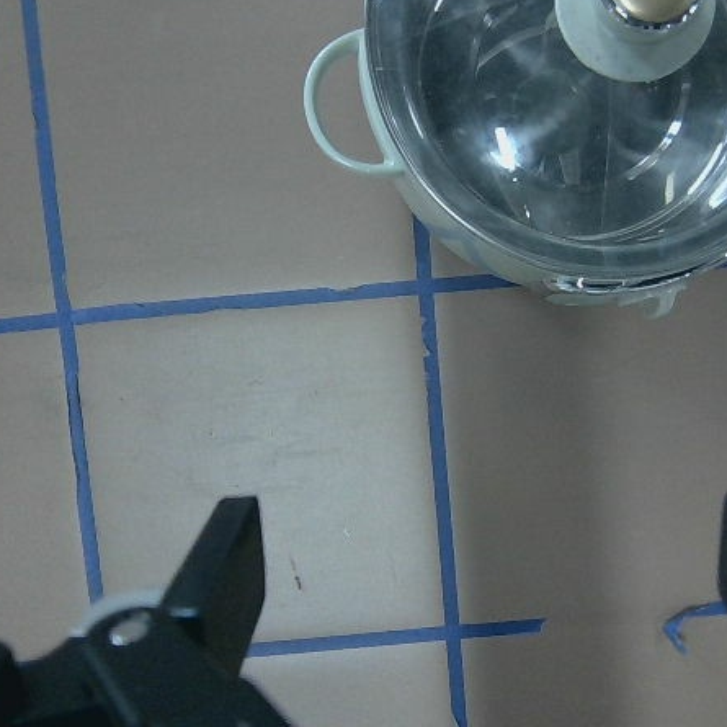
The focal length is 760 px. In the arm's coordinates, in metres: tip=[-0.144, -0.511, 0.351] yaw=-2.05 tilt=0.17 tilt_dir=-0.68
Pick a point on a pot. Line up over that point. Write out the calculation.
Pot: at (618, 107)
Going straight down, the gripper lands at: (447, 370)
Error right in the image ≈ 0.103 m
Error up in the image ≈ 0.160 m
Image right, in the arm's axes = (cos(yaw), sin(yaw)) = (cos(-2.05), sin(-2.05)) = (-0.461, -0.887)
Image up, in the arm's axes = (-sin(yaw), cos(yaw)) = (0.887, -0.461)
Move = error right × image right + error up × image up = 0.103 × (-0.461, -0.887) + 0.160 × (0.887, -0.461) = (0.094, -0.165) m
Goal = tip + move = (-0.144, -0.511) + (0.094, -0.165) = (-0.050, -0.676) m
Length of the move = √(0.094² + (-0.165)²) = 0.190 m
Lined up already (within 0.02 m)? 0.190 ≥ 0.02, so no
